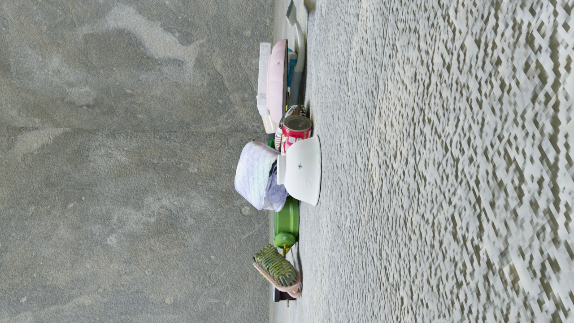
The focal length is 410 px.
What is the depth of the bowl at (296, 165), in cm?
68.3
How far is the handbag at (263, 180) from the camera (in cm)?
96.6
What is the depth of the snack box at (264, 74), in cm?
99.3
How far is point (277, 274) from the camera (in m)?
0.88
